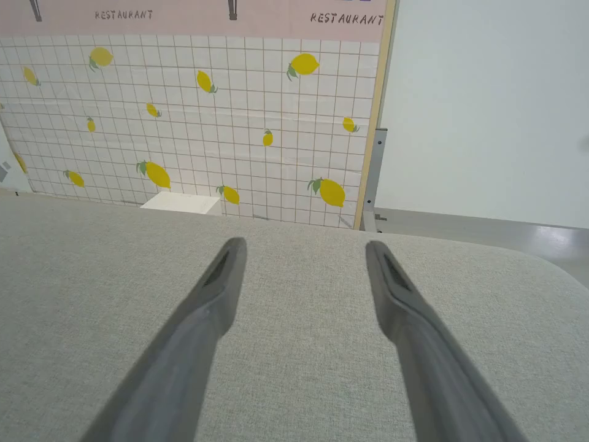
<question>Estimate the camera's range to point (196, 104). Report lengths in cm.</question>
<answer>90.1</answer>
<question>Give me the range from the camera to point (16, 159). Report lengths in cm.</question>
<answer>111.6</answer>
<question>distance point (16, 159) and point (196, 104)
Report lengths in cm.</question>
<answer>80.9</answer>
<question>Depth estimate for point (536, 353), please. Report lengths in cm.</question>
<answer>27.9</answer>
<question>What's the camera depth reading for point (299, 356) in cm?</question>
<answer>26.5</answer>
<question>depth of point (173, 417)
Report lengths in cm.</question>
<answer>6.9</answer>
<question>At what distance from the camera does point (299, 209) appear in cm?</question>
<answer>102.3</answer>
